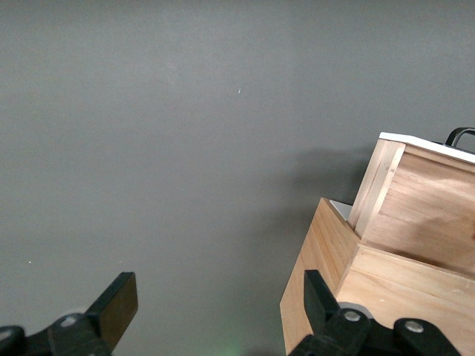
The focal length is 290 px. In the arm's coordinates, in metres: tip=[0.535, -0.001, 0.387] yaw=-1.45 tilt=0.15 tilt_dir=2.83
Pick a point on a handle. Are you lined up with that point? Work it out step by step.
Handle: at (453, 140)
Where the gripper would land: (247, 168)
Offset right in the image ≈ 0.270 m
Offset up in the image ≈ 0.061 m
Image right, in the arm's axes = (cos(yaw), sin(yaw)) = (cos(-1.45), sin(-1.45)) = (0.121, -0.993)
Image up, in the arm's axes = (-sin(yaw), cos(yaw)) = (0.993, 0.121)
Move = offset right × image right + offset up × image up = 0.270 × (0.121, -0.993) + 0.061 × (0.993, 0.121) = (0.093, -0.261) m
New position = tip + move = (0.535, -0.001) + (0.093, -0.261) = (0.628, -0.262) m
Distance to move = √(0.093² + (-0.261)²) = 0.277 m
Lined up (within 0.02 m)? 0.277 ≥ 0.02, so no
